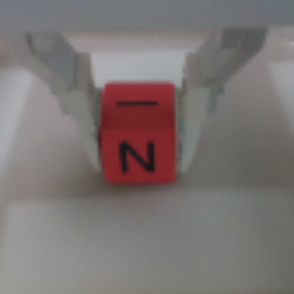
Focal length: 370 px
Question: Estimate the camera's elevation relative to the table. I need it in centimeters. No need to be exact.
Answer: 15

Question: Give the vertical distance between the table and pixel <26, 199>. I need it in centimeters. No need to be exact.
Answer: 0

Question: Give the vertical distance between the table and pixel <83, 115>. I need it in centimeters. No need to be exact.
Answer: 4

